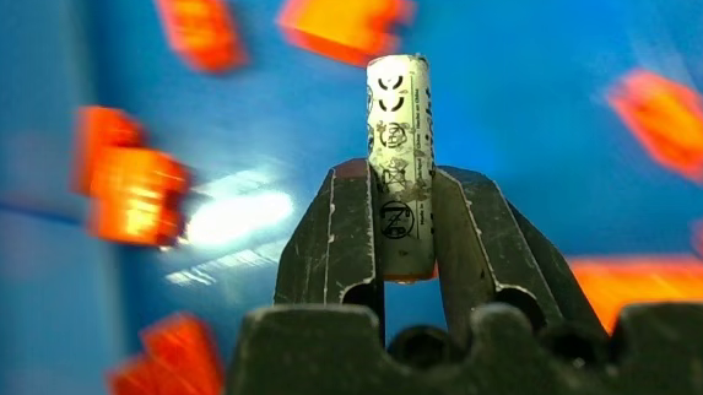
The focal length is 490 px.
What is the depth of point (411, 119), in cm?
10.2
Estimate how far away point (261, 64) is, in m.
0.174
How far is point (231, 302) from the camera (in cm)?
14.8
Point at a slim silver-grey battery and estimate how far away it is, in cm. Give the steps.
Pixel: (399, 79)
Edges: (398, 55), (404, 281)
Apparent size = √((404 − 398)² + (281 − 55)²) = 226 px
Physical size ≈ 4.8 cm
Depth = focal length × physical size / apparent size = 490 × 4.8 / 226 = 10.4 cm
